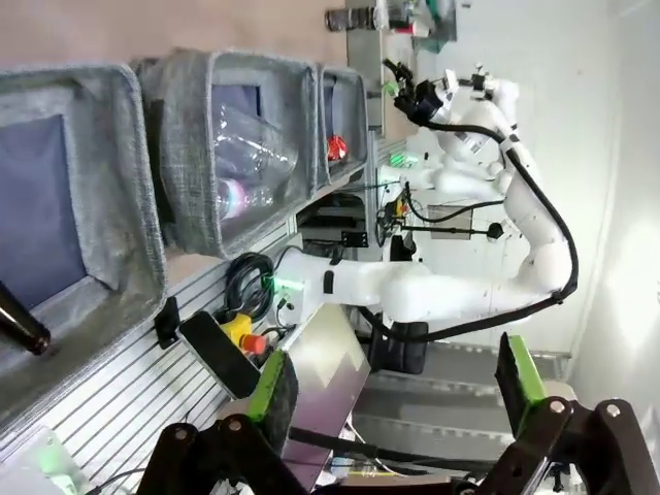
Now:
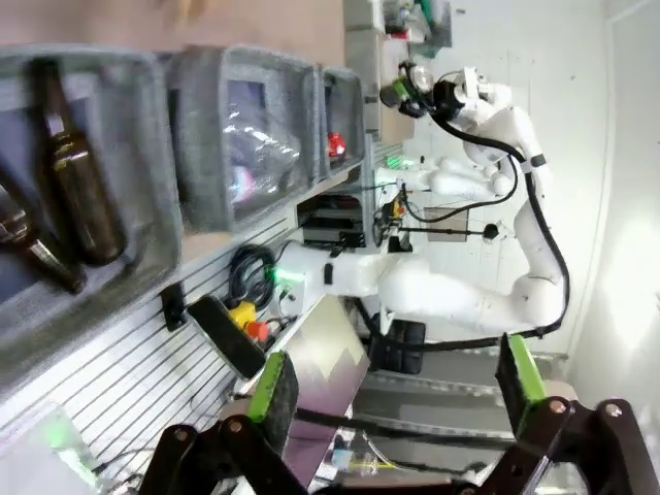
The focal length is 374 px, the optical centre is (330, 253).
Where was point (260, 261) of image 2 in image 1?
[257, 270]
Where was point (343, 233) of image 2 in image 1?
[345, 232]
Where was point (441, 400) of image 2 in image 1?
[443, 400]
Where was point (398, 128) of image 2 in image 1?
[401, 124]
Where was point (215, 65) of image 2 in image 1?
[200, 73]
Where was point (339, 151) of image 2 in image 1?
[340, 154]
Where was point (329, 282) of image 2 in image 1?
[329, 290]
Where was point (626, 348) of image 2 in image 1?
[630, 346]
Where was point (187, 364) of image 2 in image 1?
[180, 381]
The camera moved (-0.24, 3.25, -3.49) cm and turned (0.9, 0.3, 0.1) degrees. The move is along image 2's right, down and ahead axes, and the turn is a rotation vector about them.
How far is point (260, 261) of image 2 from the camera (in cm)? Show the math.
Match in image 1: (257, 270)
Lens distortion: small
With the camera's turn undone = (257, 270) rotated by (-0.9, -0.3, -0.1) degrees = (255, 276)
Disparity in y = 276 - 261 = 15 px
Pixels from centre = 276 - 253 = 23 px
Depth = (focal length · move down - pixels from centre · move ahead) / disparity = (374 · 3.25 - 23 · (-3.49)) / 15 = (1215.5 - (-80.27)) / 15 = 1295.77 / 15 = 86.4 cm
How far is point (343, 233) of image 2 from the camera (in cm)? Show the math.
Match in image 1: (345, 232)
Lens distortion: small
With the camera's turn undone = (345, 232) rotated by (-0.9, -0.3, -0.1) degrees = (343, 238)
Disparity in y = 238 - 233 = 5 px, too small to triangulate
Estimated depth ≈ 221.2 cm
